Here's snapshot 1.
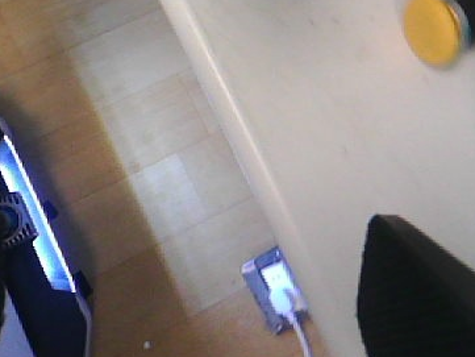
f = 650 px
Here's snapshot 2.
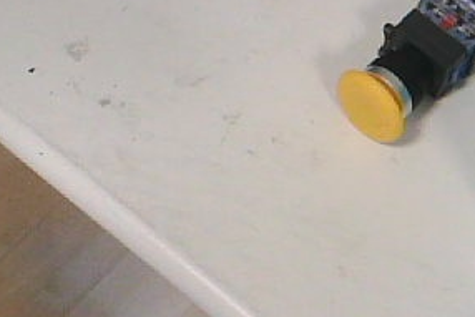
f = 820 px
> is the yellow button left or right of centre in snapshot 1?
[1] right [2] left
1
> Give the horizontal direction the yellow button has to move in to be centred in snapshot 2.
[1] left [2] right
1
